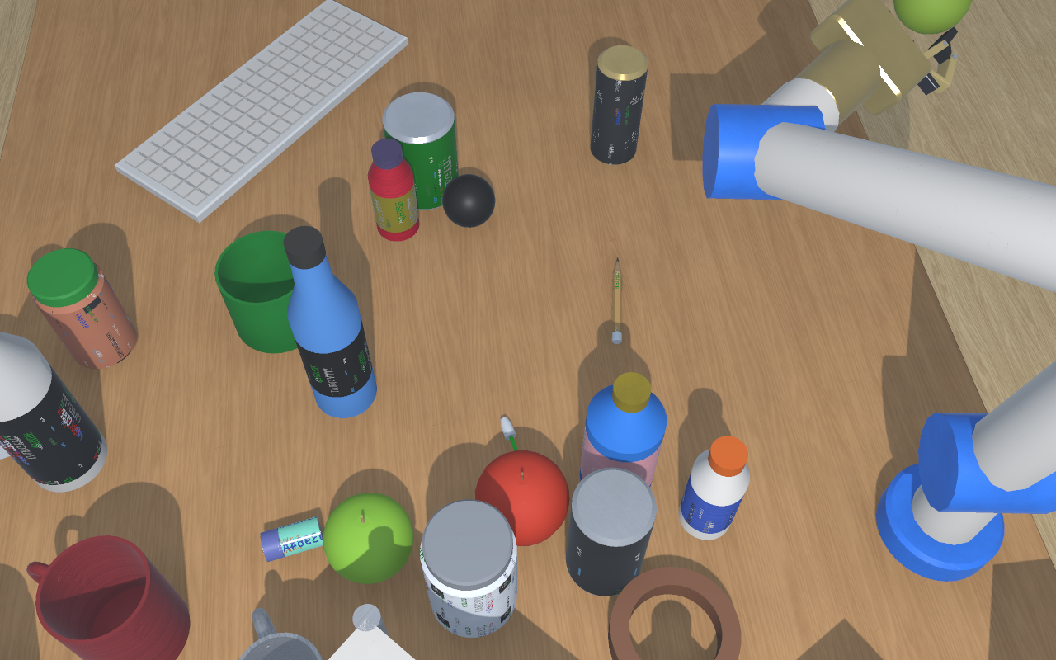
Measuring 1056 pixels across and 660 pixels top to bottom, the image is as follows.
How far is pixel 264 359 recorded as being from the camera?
97.8 cm

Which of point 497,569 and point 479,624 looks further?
point 479,624

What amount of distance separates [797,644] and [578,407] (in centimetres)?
28.7

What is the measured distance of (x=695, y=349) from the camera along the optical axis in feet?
3.25

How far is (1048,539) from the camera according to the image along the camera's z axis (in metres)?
1.52

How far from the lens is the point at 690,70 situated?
47.89 inches

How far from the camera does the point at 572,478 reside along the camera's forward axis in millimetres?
909

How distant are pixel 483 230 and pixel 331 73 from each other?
0.972 feet

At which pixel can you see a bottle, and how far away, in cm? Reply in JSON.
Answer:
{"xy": [715, 488], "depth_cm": 80.1}

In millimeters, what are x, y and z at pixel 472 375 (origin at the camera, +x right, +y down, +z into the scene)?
(-55, 45, 970)

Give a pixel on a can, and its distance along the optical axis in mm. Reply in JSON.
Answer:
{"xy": [618, 104], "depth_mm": 1045}

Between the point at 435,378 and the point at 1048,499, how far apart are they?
53.8 cm

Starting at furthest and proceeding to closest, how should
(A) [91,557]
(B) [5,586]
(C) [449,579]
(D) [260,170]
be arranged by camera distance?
(D) [260,170], (B) [5,586], (A) [91,557], (C) [449,579]

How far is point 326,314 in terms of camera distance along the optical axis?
815mm

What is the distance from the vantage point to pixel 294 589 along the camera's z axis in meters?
0.85

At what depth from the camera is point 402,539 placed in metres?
0.82

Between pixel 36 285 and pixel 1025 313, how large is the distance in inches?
62.71

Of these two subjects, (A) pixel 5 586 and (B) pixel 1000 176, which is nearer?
(B) pixel 1000 176

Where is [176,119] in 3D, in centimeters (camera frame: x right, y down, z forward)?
(-40.6, -24.4, 114.3)
